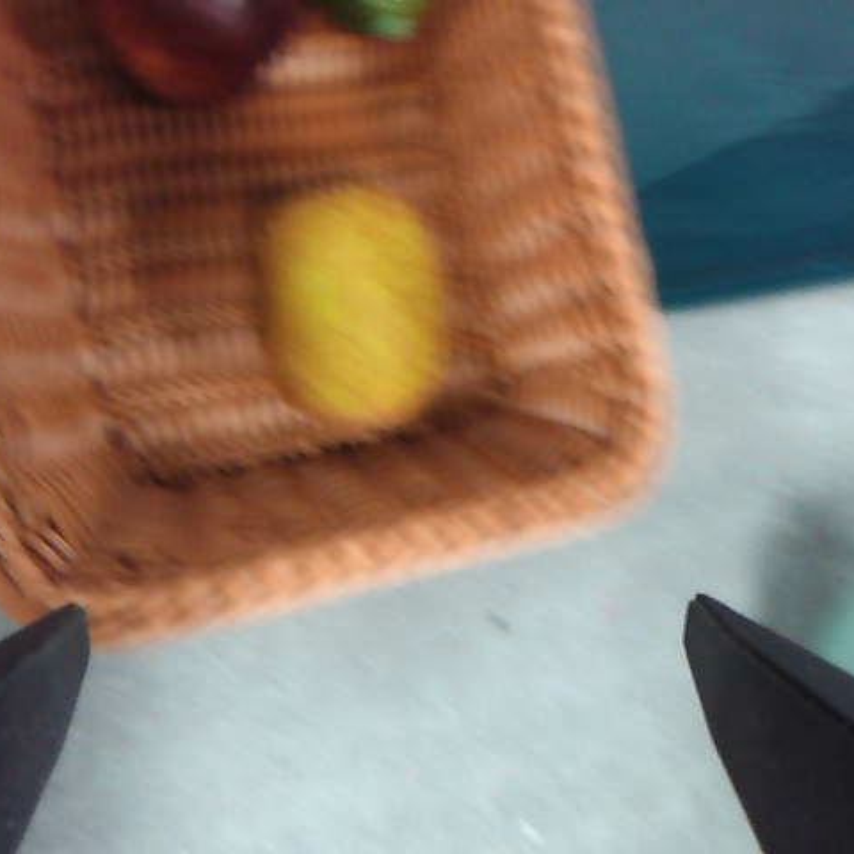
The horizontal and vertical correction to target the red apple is two inches to the left and four inches up.
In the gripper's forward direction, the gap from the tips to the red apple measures six inches.
